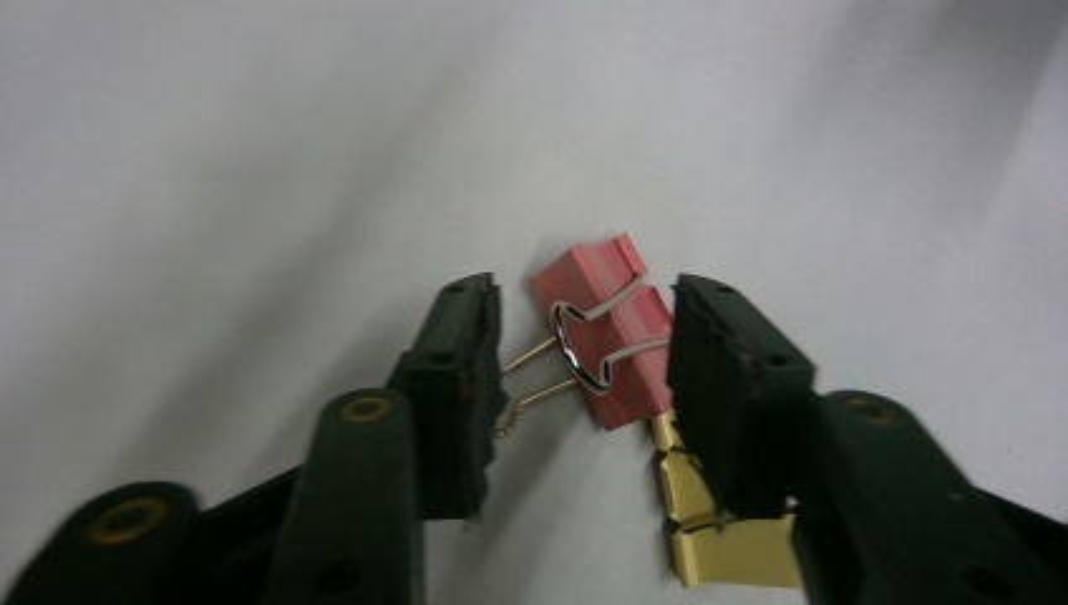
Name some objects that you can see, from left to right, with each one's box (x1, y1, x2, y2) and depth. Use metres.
pink binder clip: [496, 234, 673, 436]; 0.121 m
gold binder clip: [650, 413, 801, 587]; 0.123 m

